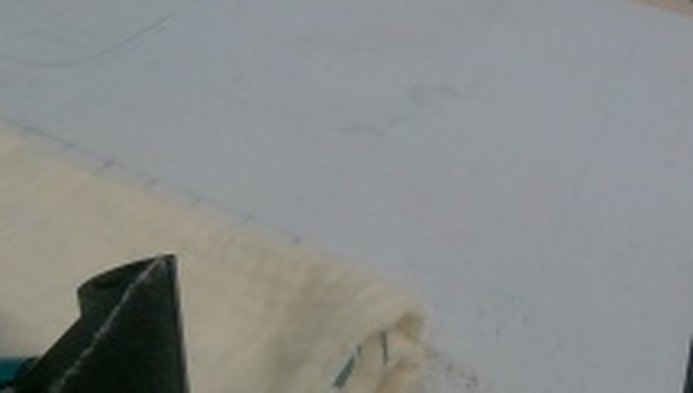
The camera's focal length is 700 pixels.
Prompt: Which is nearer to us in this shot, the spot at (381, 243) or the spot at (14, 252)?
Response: That's the spot at (14, 252).

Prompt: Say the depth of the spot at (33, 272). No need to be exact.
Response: Looks like 0.18 metres.

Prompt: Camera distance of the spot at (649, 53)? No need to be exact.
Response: Approximately 0.35 metres.

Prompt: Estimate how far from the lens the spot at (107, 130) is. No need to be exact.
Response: I'd estimate 0.27 metres.

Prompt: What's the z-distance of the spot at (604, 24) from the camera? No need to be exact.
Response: 0.37 metres, roughly.

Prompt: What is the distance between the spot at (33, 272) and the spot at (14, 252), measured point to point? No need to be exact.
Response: My estimate is 0.01 metres.

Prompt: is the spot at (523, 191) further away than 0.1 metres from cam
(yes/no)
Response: Yes.

